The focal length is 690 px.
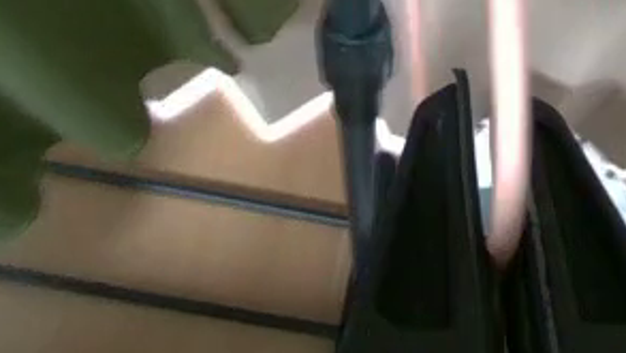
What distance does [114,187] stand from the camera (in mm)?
1060

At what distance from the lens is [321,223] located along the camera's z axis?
3.396 ft

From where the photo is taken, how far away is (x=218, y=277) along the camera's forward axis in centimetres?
103.2

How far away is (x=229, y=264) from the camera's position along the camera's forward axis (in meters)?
1.034

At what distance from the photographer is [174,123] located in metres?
1.067

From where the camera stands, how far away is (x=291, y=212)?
3.401ft

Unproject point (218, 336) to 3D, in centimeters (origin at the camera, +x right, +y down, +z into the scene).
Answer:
(-12.5, 22.2, 101.8)

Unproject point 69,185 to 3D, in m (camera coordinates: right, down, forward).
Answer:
(-0.340, 0.010, 1.065)

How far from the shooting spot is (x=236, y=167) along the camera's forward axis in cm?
105.3

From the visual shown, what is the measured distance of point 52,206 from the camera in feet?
3.503

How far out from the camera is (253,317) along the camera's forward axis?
1.022 meters
